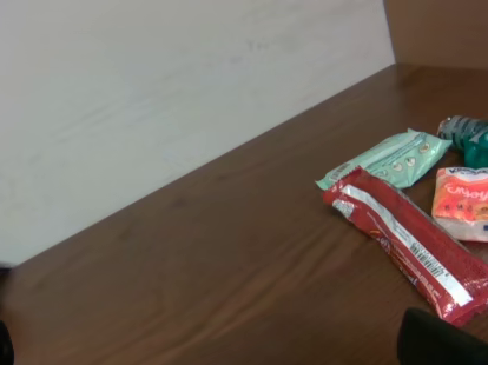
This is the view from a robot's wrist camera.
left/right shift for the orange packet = 7.9 inches right
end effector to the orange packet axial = 7.1 inches
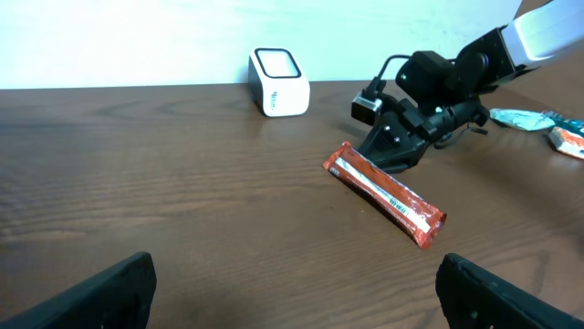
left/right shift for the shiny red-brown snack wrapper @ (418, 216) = 5.6 inches right
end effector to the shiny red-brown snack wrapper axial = 8.2 inches
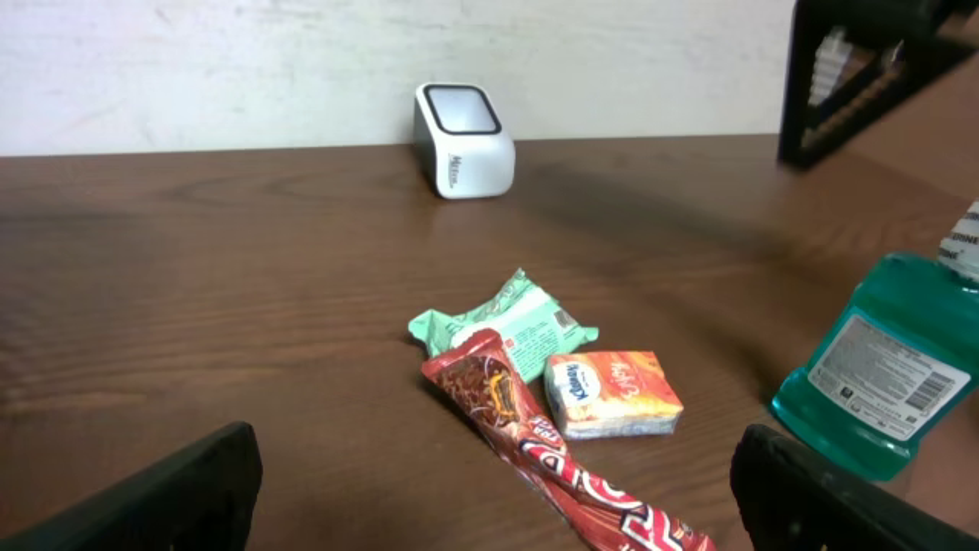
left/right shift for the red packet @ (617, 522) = 2.4 inches right
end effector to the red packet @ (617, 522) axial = 3.7 inches
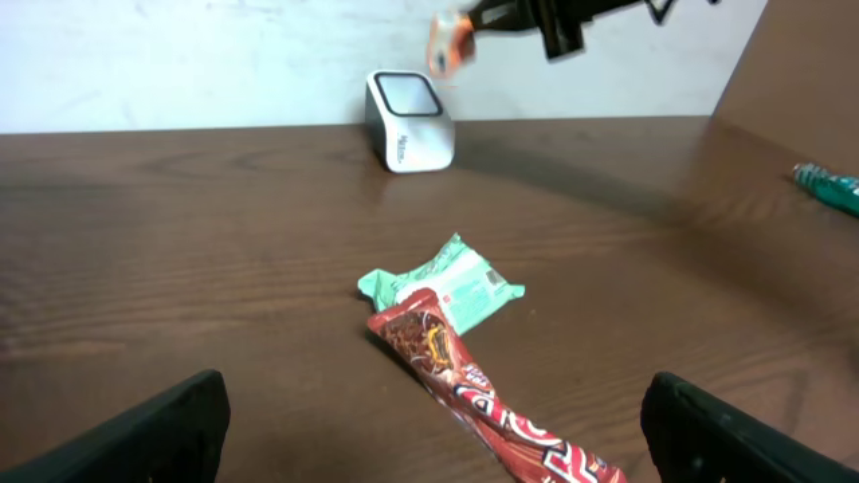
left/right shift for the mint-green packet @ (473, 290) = 1.2 inches right
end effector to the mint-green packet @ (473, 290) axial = 8.6 inches
